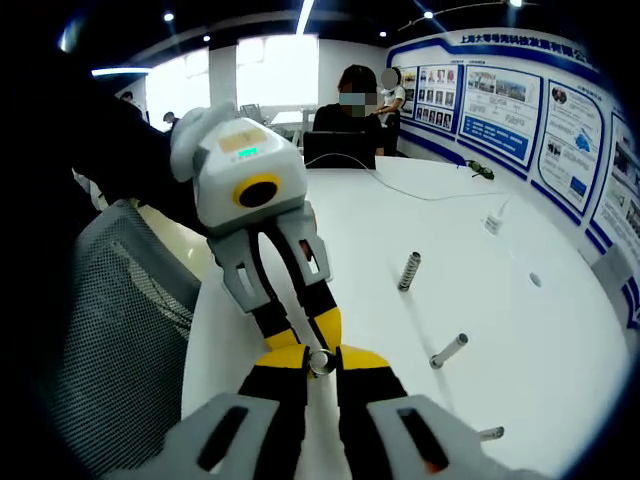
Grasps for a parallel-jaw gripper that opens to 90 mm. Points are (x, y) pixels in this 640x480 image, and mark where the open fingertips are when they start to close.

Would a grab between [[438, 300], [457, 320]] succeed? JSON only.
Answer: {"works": false, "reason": "misses"}

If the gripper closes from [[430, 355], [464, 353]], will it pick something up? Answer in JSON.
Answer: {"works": true}

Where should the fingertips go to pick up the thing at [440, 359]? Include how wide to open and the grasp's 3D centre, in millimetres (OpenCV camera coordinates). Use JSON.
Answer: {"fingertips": [[438, 340], [457, 364]], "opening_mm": 35, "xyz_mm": [122, 103, 162]}

